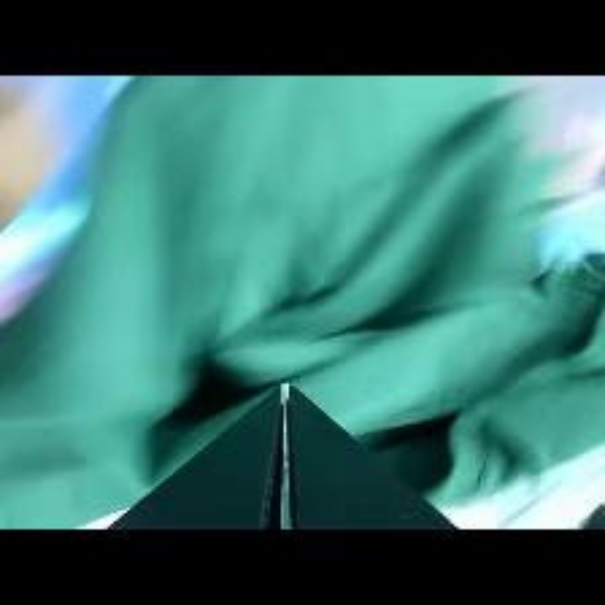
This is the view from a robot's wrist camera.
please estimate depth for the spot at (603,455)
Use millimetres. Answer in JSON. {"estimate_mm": 848}
